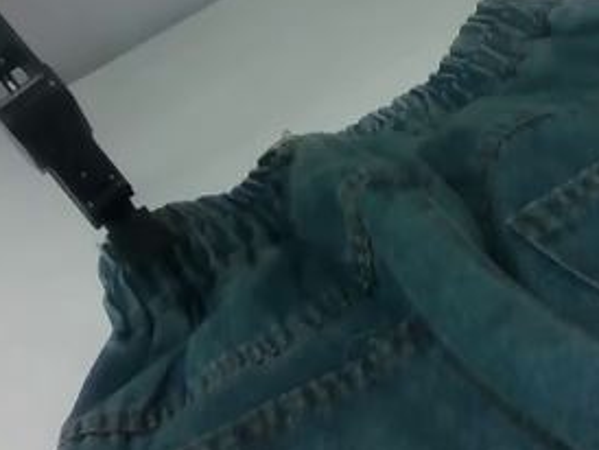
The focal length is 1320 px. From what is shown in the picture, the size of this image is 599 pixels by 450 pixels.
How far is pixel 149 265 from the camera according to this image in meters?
0.516

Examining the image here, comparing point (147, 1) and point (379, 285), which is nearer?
point (379, 285)

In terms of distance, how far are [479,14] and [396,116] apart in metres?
0.074

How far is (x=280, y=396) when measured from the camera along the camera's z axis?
1.428 feet

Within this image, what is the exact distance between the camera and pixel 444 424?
392mm

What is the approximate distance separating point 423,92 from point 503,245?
0.108 meters

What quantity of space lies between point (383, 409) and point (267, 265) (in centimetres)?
10.5

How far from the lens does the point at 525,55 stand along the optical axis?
21.29 inches

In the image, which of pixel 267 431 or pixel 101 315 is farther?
pixel 101 315

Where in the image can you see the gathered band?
(261, 204)

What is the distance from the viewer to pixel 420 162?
0.489m

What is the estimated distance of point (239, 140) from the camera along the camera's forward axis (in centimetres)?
64.5

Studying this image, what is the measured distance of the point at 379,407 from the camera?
411 millimetres

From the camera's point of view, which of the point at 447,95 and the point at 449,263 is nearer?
the point at 449,263

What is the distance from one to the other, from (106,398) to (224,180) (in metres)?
0.165

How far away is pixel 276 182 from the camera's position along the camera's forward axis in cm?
52.1

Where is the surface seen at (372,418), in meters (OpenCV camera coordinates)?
(0.022, 0.059, 0.409)

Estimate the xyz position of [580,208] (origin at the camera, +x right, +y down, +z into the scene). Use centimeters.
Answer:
(9.5, -0.6, 44.8)
